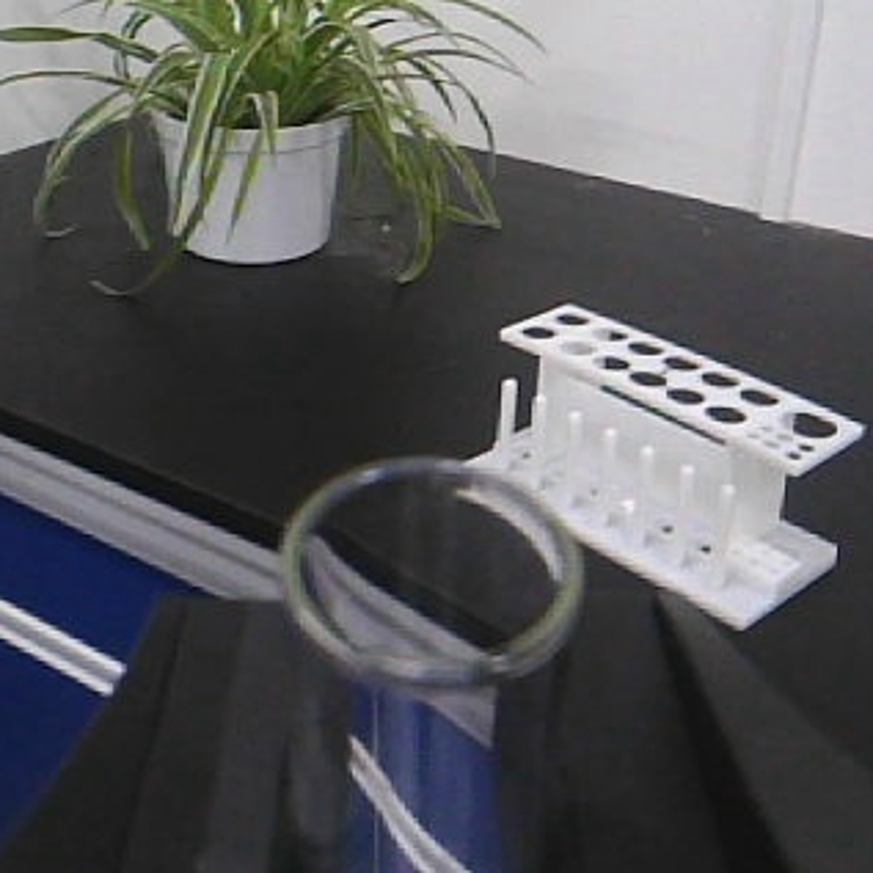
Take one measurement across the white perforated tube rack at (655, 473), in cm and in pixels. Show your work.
True size: about 13.1 cm
Edge pixels: (617, 558), (707, 360)
Size in the image = sqrt((707 - 617)^2 + (558 - 360)^2) = 217 px
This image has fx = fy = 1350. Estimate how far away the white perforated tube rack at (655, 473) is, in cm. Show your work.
Depth = focal length * true size / size in the image = 1350 * 13.1 / 217 = 81.5 cm
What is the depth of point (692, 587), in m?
0.76
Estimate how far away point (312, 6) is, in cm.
115.1
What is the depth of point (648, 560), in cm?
79.0
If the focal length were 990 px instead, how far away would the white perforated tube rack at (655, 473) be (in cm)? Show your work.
Depth = focal length * true size / size in the image = 990 * 13.1 / 217 = 59.8 cm
